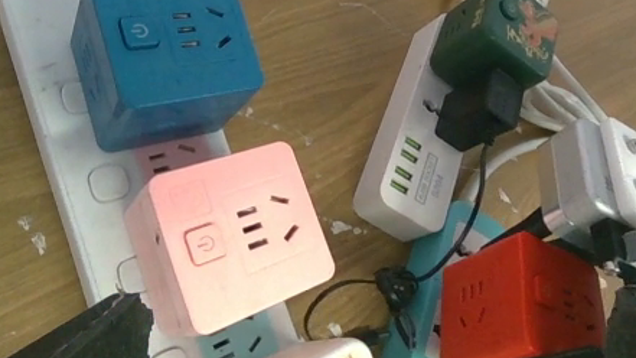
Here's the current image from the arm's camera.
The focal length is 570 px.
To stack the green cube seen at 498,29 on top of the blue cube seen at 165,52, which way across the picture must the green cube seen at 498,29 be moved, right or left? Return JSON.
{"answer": "left"}
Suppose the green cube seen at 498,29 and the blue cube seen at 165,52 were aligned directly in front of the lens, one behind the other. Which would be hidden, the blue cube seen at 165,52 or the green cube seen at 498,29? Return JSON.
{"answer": "the green cube"}
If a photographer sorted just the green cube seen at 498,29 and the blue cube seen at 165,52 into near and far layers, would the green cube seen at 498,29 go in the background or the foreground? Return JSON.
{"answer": "the background"}
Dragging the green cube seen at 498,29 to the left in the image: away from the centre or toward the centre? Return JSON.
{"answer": "toward the centre"}
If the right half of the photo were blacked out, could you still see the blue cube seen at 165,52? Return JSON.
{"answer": "yes"}
